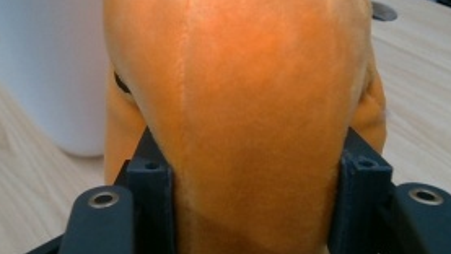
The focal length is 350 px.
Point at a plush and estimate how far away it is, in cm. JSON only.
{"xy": [236, 8], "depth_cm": 6.8}
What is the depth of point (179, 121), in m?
0.071
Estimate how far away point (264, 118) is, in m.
0.070
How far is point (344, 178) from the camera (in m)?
0.075
